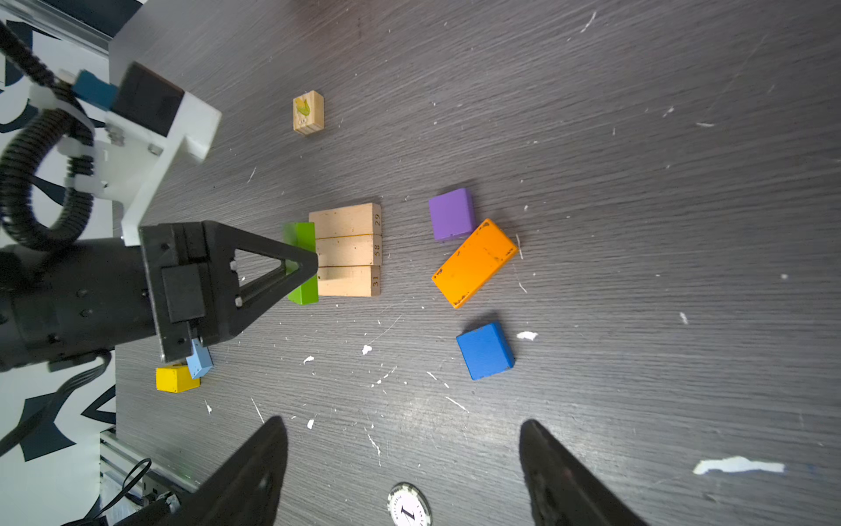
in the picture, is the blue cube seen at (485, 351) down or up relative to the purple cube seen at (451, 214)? Down.
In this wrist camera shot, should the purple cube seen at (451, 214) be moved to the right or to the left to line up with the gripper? Left.
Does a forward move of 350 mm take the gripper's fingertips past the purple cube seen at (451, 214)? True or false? True.
